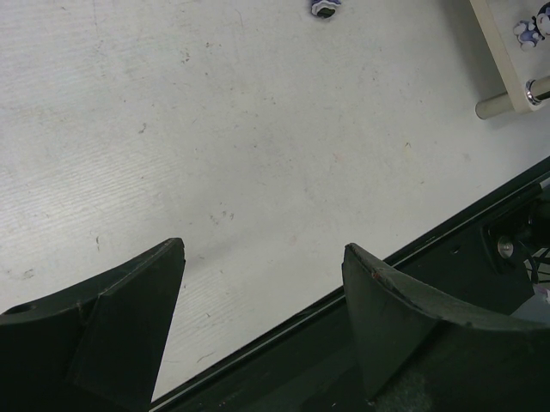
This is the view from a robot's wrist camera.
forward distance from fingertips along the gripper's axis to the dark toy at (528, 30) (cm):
33
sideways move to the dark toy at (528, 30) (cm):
right by 29
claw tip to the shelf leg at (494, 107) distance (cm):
43
